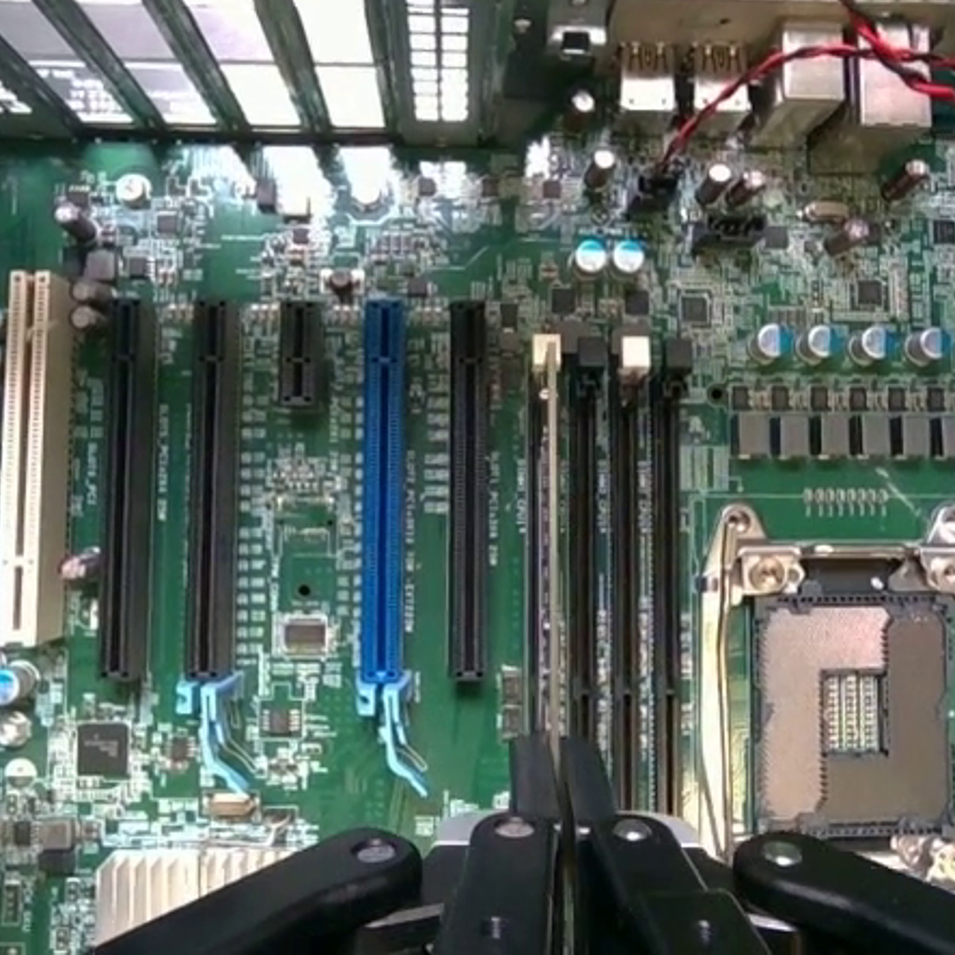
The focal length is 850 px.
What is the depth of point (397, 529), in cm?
20.3
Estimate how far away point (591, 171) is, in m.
0.211
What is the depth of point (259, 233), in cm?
21.3
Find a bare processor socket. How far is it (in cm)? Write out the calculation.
Location: (859, 697)
Opposite edges: (852, 598), (856, 837)
Span in the image = √((856 − 852)² + (837 − 598)²) = 239 px
Actual span ≈ 5.8 cm
Distance = focal length × actual span ÷ span in the image = 850 × 5.8 ÷ 239 = 20.6 cm
